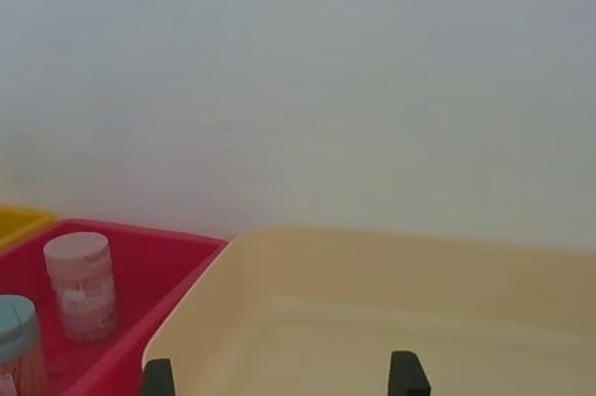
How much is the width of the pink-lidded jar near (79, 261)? 0.045 metres.
